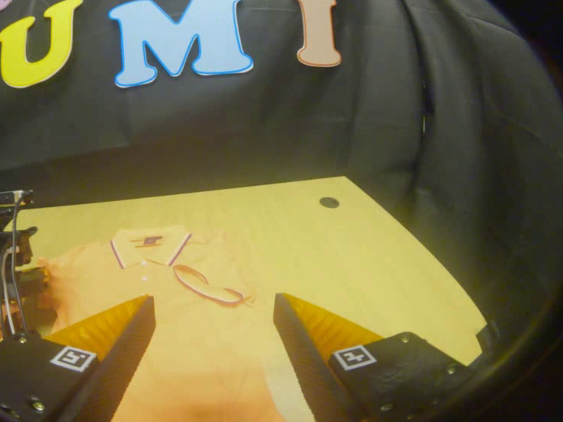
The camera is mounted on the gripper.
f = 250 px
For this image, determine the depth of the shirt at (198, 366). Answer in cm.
25.9 centimeters
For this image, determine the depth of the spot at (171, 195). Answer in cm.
63.5 centimeters
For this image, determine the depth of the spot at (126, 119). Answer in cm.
48.0 centimeters
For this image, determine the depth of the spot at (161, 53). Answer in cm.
42.2 centimeters
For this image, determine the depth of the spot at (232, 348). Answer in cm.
29.6 centimeters
